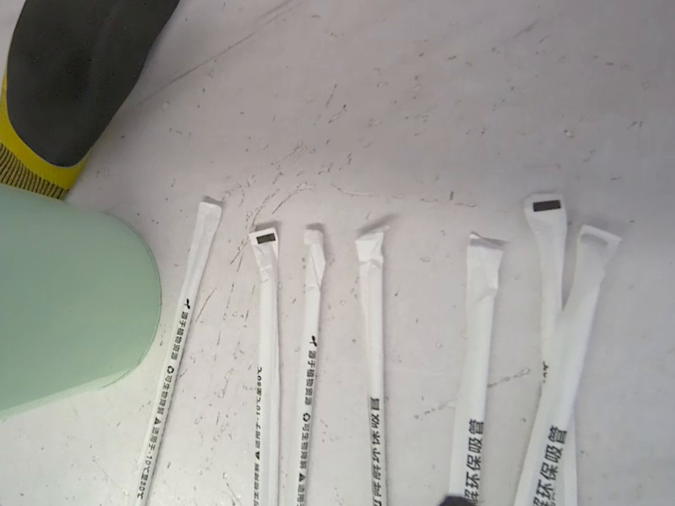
Checking: how far is the surface at column 434, row 1 from my camera right now?
(1) 10.1 inches
(2) 17.0 inches
(3) 3.6 inches
(4) 6.0 inches
(1)
What's the range from the camera to the surface at column 78, row 125?
(1) 22.8 inches
(2) 9.7 inches
(3) 14.9 inches
(2)
Need depth of the surface at column 265, row 192 from the camera.
(1) 2.6 inches
(2) 10.0 inches
(3) 19.6 inches
(4) 5.1 inches
(2)
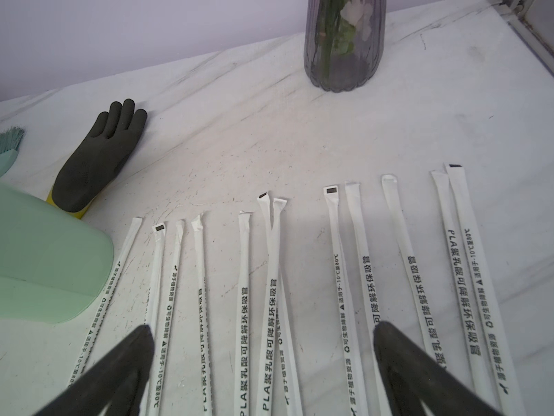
Checking: how far is the surface at column 437, row 192 from my camera right now?
(1) 9.6 inches
(2) 4.8 inches
(3) 38.8 inches
(4) 19.3 inches
(1)
What's the range from the camera to the surface at column 220, row 213?
(1) 10.7 inches
(2) 31.7 inches
(3) 54.5 inches
(4) 18.4 inches
(1)
Need depth of the surface at column 41, row 158 from the camera.
(1) 14.9 inches
(2) 29.3 inches
(1)
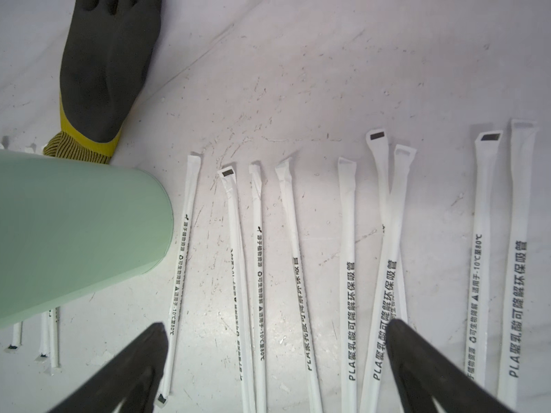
Checking: how far is the surface at column 82, row 365 from my camera right now?
(1) 40.2 inches
(2) 20.3 inches
(3) 10.3 inches
(3)
What's the range from the camera to the surface at column 475, row 78?
(1) 21.3 inches
(2) 14.5 inches
(3) 9.9 inches
(4) 6.8 inches
(4)
Need depth of the surface at column 349, row 252 from the camera.
(1) 25.3 inches
(2) 46.5 inches
(3) 13.7 inches
(4) 7.5 inches
(4)
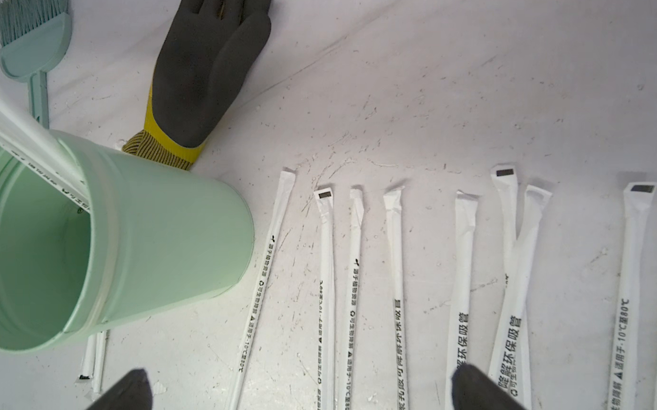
Checking: how far is the surface at column 168, row 239 from my camera right now?
(1) 6.8 inches
(2) 4.5 inches
(3) 10.3 inches
(1)
What's the range from the camera to the surface at column 244, row 140?
(1) 7.6 inches
(2) 11.5 inches
(2)
Need depth of the surface at column 211, row 200 from the camera.
(1) 18.0 inches
(2) 9.0 inches
(3) 4.5 inches
(2)
